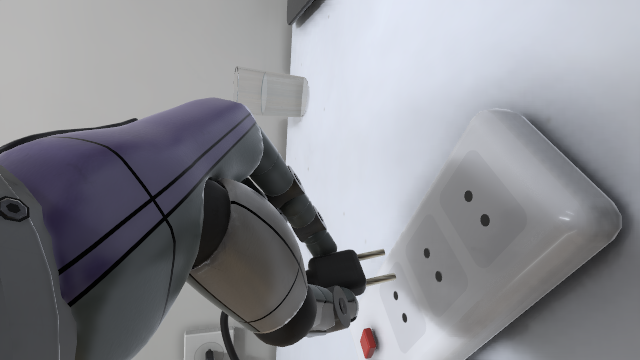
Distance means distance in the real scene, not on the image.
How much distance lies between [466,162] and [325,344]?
33.9 cm

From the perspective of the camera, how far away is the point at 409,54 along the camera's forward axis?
11.11 inches

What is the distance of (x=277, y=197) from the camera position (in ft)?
0.557

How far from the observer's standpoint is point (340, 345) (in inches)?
15.61

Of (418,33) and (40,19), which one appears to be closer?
(418,33)

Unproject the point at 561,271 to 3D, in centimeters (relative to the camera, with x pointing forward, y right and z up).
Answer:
(14.4, 9.5, -3.6)

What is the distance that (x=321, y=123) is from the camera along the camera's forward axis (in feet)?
1.552

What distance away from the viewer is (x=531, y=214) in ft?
0.470

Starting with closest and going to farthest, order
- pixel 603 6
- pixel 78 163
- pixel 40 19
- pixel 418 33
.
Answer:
pixel 78 163, pixel 603 6, pixel 418 33, pixel 40 19

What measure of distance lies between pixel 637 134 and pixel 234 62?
22.98 inches

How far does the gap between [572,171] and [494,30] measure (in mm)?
98

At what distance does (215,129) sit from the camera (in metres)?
0.104

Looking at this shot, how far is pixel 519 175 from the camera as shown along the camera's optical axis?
15.0 centimetres

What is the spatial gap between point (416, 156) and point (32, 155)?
0.240 metres

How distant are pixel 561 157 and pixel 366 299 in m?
0.171

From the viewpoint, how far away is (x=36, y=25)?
0.530m

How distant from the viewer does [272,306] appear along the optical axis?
3.97 inches

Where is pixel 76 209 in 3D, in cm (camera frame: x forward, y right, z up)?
(5.7, -3.8, -0.5)

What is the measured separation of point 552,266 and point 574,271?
0.082 feet

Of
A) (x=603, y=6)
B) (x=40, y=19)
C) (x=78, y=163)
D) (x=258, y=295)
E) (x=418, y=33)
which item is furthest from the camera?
(x=40, y=19)

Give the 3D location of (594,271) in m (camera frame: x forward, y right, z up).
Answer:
(0.149, 0.112, -0.037)

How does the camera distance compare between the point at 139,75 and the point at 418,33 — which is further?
the point at 139,75

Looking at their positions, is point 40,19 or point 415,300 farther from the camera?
point 40,19
